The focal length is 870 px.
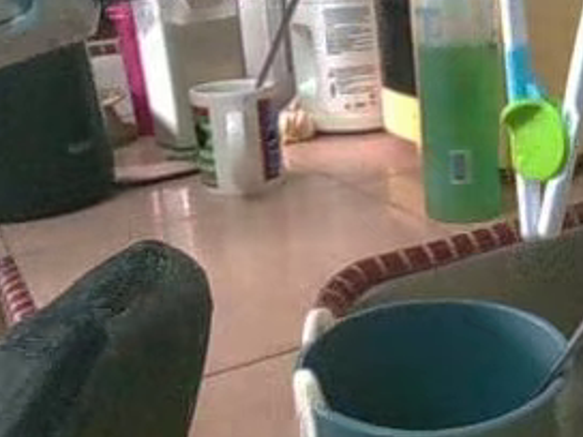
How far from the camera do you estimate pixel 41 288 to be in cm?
63.2

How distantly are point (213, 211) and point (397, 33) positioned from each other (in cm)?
25.7

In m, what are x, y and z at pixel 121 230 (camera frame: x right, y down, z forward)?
(-0.135, 0.010, 0.736)

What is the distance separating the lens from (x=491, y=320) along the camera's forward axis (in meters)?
0.280

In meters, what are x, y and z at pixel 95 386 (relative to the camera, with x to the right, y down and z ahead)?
(-0.015, 0.014, 0.073)

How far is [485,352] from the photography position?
282mm

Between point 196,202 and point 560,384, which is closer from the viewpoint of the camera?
point 560,384

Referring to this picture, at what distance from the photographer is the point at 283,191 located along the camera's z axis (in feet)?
2.603

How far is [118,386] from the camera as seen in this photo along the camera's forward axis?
7.6cm

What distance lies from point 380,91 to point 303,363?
740mm

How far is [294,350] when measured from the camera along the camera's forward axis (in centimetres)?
48.5

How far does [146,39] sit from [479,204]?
0.486 metres

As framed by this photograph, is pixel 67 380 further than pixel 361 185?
No

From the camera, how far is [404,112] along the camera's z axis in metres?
0.859

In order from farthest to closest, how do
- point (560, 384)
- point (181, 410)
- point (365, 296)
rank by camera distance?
point (365, 296), point (560, 384), point (181, 410)

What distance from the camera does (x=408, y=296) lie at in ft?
1.968

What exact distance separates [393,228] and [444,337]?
37.7 cm

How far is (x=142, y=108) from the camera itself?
1.046m

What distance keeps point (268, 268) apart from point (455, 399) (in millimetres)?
332

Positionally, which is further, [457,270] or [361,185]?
[361,185]

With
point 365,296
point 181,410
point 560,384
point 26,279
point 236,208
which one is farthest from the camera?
point 236,208

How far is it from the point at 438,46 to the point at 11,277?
35.0 cm

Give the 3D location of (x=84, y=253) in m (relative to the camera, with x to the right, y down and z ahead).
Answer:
(-0.154, 0.028, 0.693)
